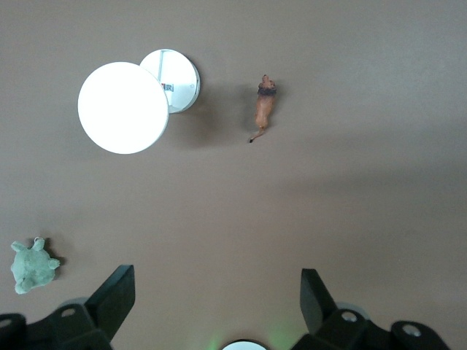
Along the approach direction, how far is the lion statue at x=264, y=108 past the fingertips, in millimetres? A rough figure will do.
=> ~371 mm
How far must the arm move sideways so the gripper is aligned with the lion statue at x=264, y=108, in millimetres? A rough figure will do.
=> 62 mm right
